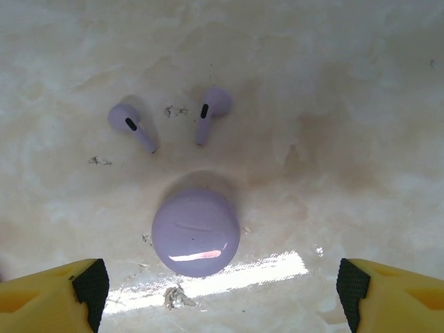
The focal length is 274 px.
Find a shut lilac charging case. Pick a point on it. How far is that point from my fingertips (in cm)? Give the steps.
Where the fingertips would meet: pixel (223, 272), depth ~ 9.3 cm
Shut lilac charging case: pixel (196, 232), depth ~ 14.9 cm
Forward = object depth - fingertip depth = 14.9 - 9.3 = 5.6 cm
Right of the fingertips ~ -1.5 cm
Down from the fingertips ~ -0.1 cm
Straight-line distance = sqrt(forward**2 + right**2 + down**2) = sqrt(5.6**2 + (-1.5)**2 + (-0.1)**2) = 5.8 cm
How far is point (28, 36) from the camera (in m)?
0.156
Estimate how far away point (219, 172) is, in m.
0.161
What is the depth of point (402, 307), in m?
0.062
